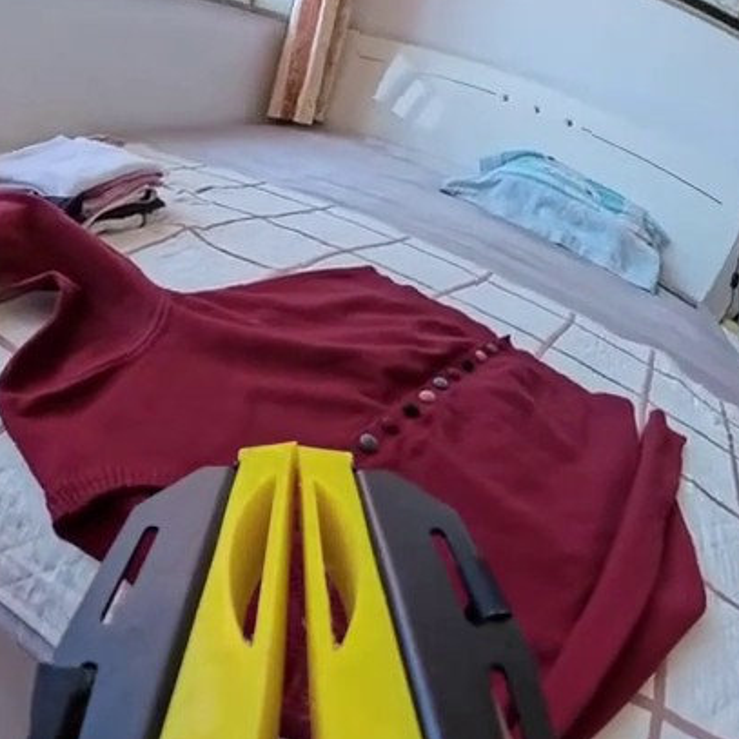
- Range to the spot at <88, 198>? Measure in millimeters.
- The camera is 746 mm from the spot at <88, 198>.
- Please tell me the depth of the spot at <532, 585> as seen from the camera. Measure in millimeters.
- About 397 mm from the camera.
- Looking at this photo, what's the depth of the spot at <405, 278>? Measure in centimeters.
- 97.6 cm or so.
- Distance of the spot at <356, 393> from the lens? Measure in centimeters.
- Approximately 55.8 cm.
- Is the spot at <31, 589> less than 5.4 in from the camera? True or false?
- False
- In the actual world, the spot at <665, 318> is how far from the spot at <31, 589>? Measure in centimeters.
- ~179.3 cm
